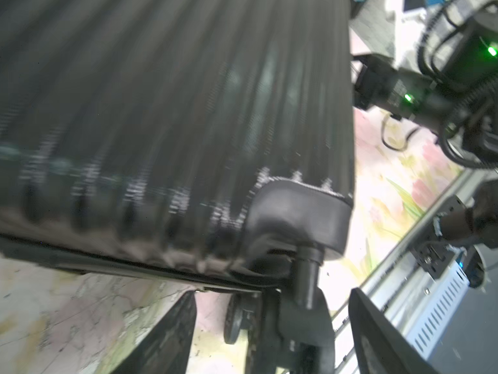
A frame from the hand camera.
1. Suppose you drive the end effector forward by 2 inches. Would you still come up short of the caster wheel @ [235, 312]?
yes
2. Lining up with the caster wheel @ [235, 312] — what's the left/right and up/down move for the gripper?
1.8 inches to the left; 6.2 inches down
